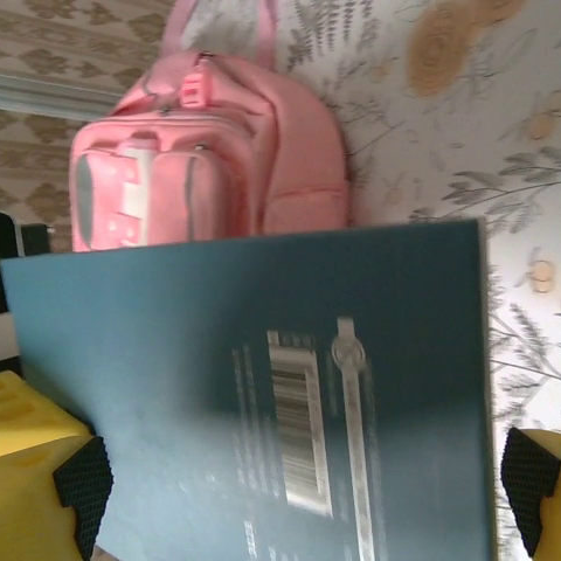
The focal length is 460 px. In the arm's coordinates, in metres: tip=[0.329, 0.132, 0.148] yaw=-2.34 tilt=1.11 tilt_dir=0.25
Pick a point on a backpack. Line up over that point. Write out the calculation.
Backpack: at (203, 152)
Spot straight below the gripper: (306, 454)
Offset right in the picture ≈ -0.247 m
Offset up in the picture ≈ 0.147 m
Picture right, in the arm's axes = (cos(yaw), sin(yaw)) = (cos(-2.34), sin(-2.34)) = (-0.696, -0.718)
Picture up, in the arm's axes = (-sin(yaw), cos(yaw)) = (0.718, -0.696)
Move = offset right · picture right + offset up · picture up = -0.247 · (-0.696, -0.718) + 0.147 · (0.718, -0.696) = (0.277, 0.075) m
Target = tip + move = (0.329, 0.132) + (0.277, 0.075) = (0.606, 0.207) m
Distance to move = √(0.277² + 0.075²) = 0.287 m
Lined up before moving (within 0.02 m)? 0.287 ≥ 0.02, so no
